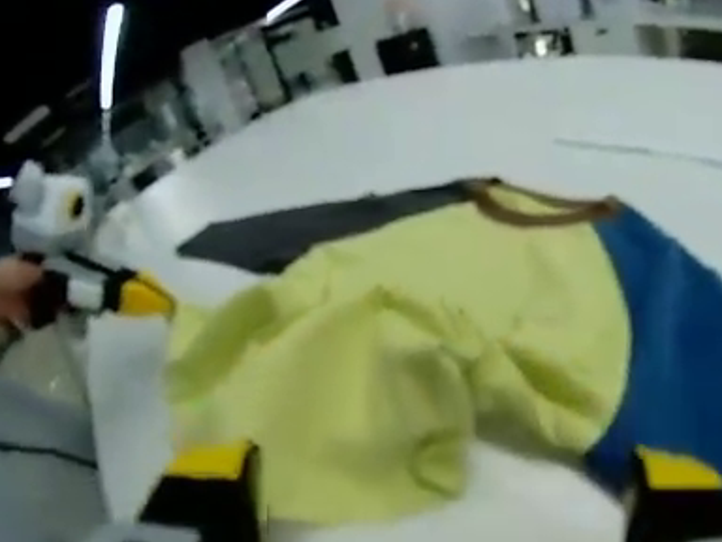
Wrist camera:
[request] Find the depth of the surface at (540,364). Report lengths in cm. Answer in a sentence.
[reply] The range from the camera to the surface at (540,364) is 15.9cm.
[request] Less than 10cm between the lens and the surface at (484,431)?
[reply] Nope.
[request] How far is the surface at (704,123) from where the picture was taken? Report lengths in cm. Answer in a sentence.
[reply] The distance between the lens and the surface at (704,123) is 32.8cm.
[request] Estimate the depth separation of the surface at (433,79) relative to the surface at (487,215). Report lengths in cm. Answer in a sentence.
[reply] Measured from the camera, the surface at (433,79) sits behind the surface at (487,215) by 70.6cm.
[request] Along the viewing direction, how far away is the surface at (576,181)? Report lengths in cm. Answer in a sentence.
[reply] Looking through the camera, the surface at (576,181) is about 32.5cm away.
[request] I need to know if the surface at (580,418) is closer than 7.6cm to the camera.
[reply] Nope.
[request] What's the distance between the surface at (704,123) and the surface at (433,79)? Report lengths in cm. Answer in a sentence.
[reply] The vector from the surface at (704,123) to the surface at (433,79) has a length of 81.7cm.
